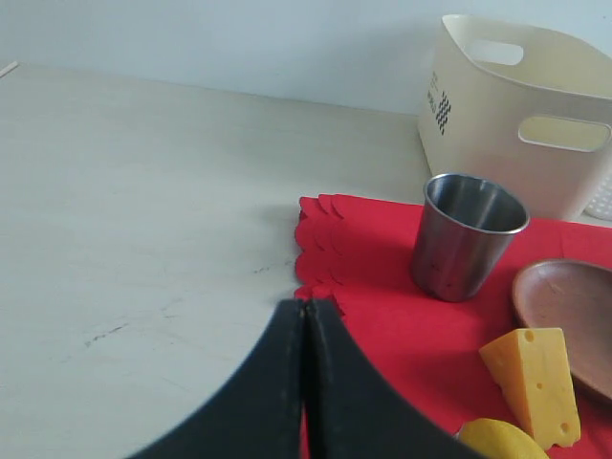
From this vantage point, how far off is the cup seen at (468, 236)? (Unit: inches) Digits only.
12.5

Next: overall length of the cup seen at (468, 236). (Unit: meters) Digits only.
0.098

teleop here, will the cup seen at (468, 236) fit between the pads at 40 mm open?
nope

